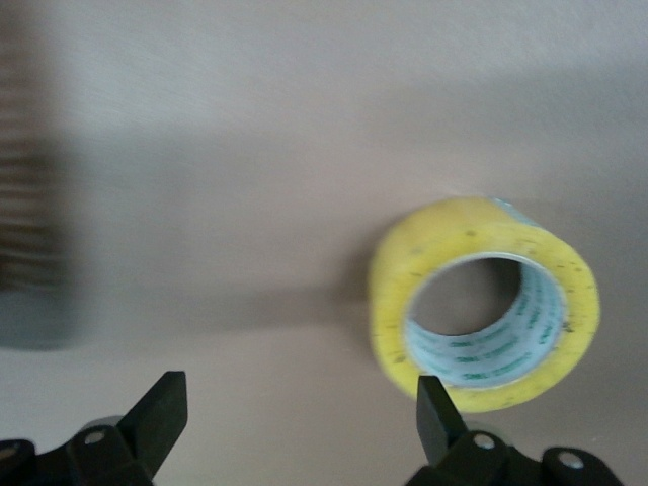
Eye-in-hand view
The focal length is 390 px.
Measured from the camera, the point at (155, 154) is 22.0 cm away.
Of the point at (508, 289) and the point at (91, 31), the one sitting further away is the point at (508, 289).
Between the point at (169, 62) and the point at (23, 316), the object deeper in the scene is the point at (23, 316).
